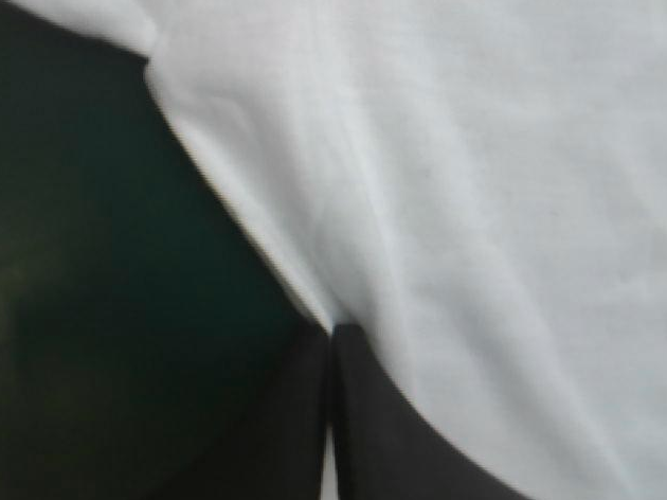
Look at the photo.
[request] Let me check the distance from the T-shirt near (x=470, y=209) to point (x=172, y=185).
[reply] approx 6.8 centimeters
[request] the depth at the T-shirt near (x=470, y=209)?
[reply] Estimated at 12.4 centimeters.
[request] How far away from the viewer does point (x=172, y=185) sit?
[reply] 10.7 centimeters from the camera.
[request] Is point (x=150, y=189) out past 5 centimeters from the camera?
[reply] Yes.
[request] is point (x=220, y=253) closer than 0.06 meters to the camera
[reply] No.
